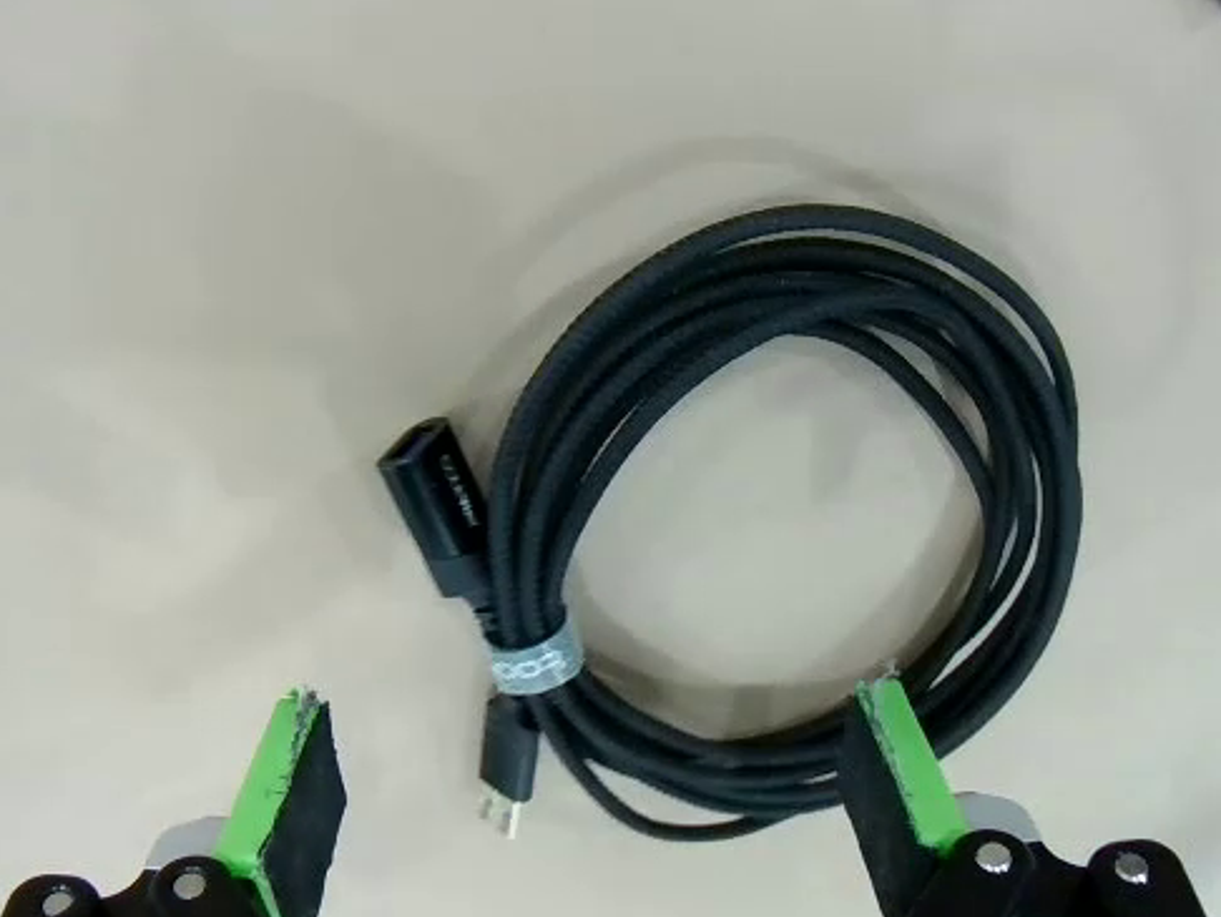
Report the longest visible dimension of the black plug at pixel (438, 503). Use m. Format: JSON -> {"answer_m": 0.038}
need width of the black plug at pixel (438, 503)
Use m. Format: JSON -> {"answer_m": 0.014}
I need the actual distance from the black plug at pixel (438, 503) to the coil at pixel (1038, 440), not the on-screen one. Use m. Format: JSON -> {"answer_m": 0.122}
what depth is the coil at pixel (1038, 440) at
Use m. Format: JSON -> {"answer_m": 0.175}
